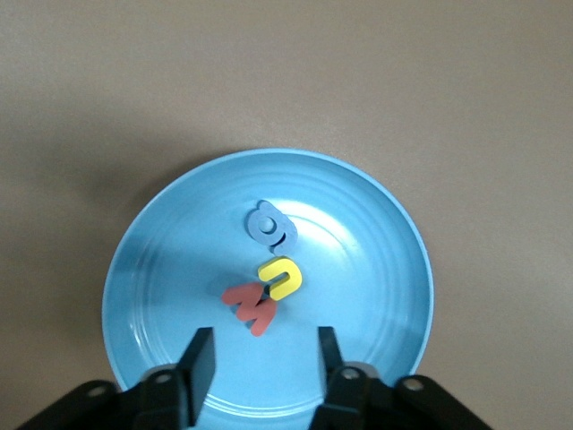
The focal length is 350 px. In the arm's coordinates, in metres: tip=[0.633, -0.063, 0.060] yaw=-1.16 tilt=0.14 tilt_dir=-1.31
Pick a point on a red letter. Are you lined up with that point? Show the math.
Red letter: at (250, 306)
Spot straight below the gripper: (258, 301)
Gap right in the image: about -0.006 m
Gap up in the image: about -0.003 m
Image right, in the arm's axes = (cos(yaw), sin(yaw)) = (cos(-1.16), sin(-1.16)) = (0.399, -0.917)
Image up, in the arm's axes = (-sin(yaw), cos(yaw)) = (0.917, 0.399)
Move = gap right * image right + gap up * image up = -0.006 * (0.399, -0.917) + (-0.003) * (0.917, 0.399) = (-0.005, 0.004) m
Goal = tip + move = (0.633, -0.063) + (-0.005, 0.004) = (0.628, -0.059) m
Length of the move = sqrt((-0.005)^2 + 0.004^2) = 0.006 m
Lined up (within 0.02 m)? 0.006 < 0.02, so yes
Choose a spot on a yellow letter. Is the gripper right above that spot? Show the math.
Yellow letter: at (294, 278)
Spot straight below the gripper: (258, 301)
Gap right in the image: about 0.023 m
Gap up in the image: about 0.014 m
Image right, in the arm's axes = (cos(yaw), sin(yaw)) = (cos(-1.16), sin(-1.16)) = (0.399, -0.917)
Image up, in the arm's axes = (-sin(yaw), cos(yaw)) = (0.917, 0.399)
Move = gap right * image right + gap up * image up = 0.023 * (0.399, -0.917) + 0.014 * (0.917, 0.399) = (0.022, -0.016) m
Goal = tip + move = (0.633, -0.063) + (0.022, -0.016) = (0.655, -0.079) m
Length of the move = sqrt(0.022^2 + (-0.016)^2) = 0.027 m
Lined up (within 0.02 m)? 0.027 >= 0.02, so no
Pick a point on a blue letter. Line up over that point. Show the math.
Blue letter: at (271, 227)
Spot straight below the gripper: (258, 301)
Gap right in the image: about 0.009 m
Gap up in the image: about 0.046 m
Image right, in the arm's axes = (cos(yaw), sin(yaw)) = (cos(-1.16), sin(-1.16)) = (0.399, -0.917)
Image up, in the arm's axes = (-sin(yaw), cos(yaw)) = (0.917, 0.399)
Move = gap right * image right + gap up * image up = 0.009 * (0.399, -0.917) + 0.046 * (0.917, 0.399) = (0.046, 0.010) m
Goal = tip + move = (0.633, -0.063) + (0.046, 0.010) = (0.679, -0.053) m
Length of the move = sqrt(0.046^2 + 0.010^2) = 0.047 m
Lined up to begin with (within 0.02 m)? 0.047 >= 0.02, so no
